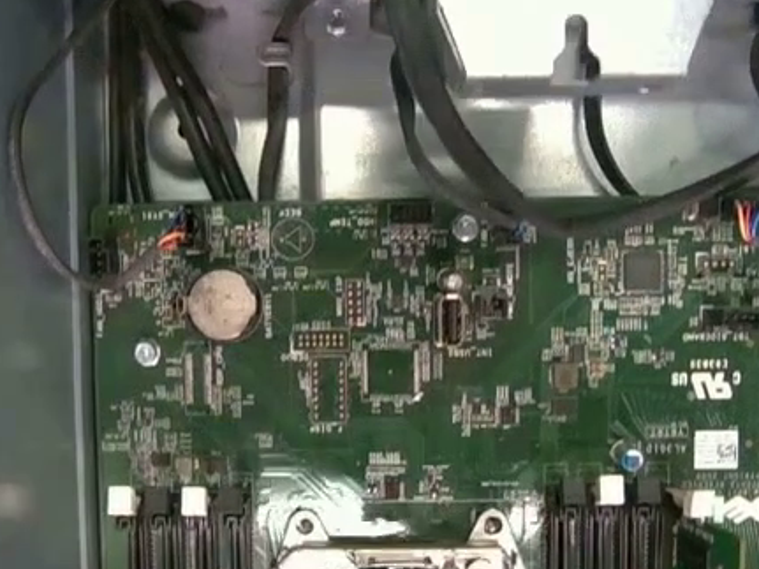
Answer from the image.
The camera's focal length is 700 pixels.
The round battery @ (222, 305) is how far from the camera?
about 201 mm
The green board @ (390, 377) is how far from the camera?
about 207 mm
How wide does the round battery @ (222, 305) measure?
about 22 mm
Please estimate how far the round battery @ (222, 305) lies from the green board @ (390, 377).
about 53 mm
